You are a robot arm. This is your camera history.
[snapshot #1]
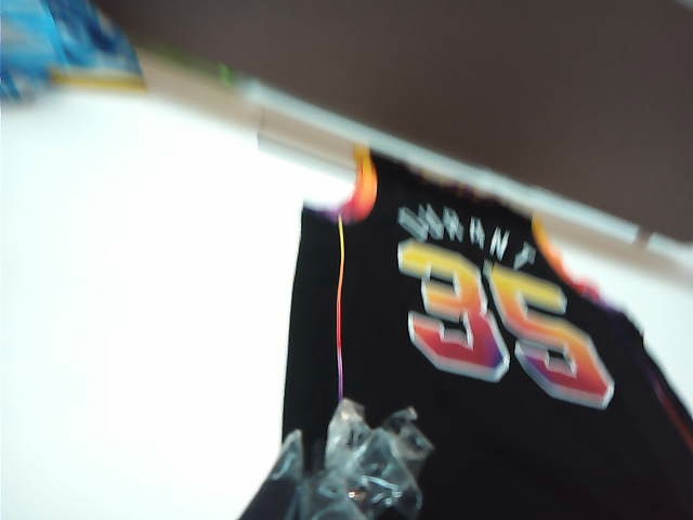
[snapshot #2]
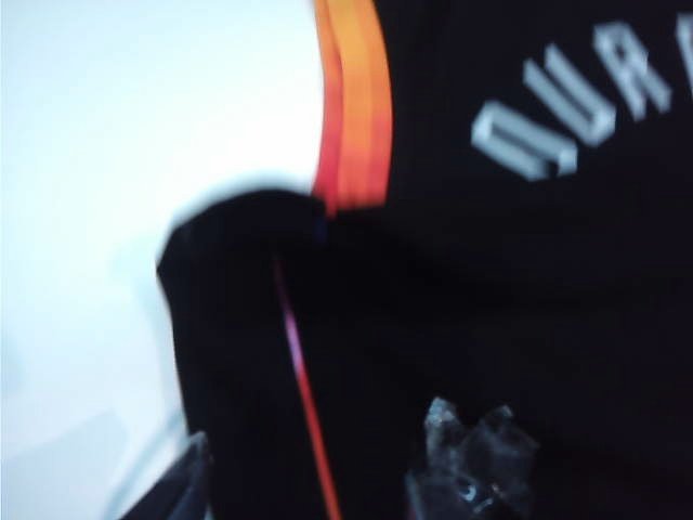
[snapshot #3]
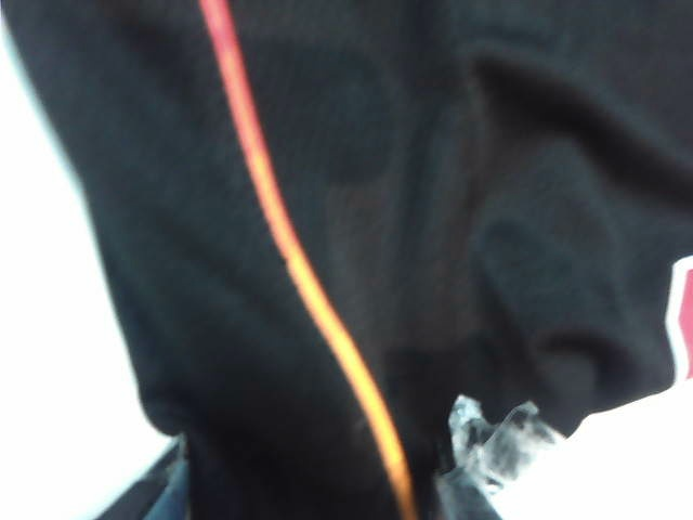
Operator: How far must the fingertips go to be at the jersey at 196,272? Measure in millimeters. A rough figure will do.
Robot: 43
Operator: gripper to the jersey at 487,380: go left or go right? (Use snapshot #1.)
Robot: right
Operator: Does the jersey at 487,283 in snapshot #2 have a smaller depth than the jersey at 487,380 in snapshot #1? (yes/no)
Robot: Yes.
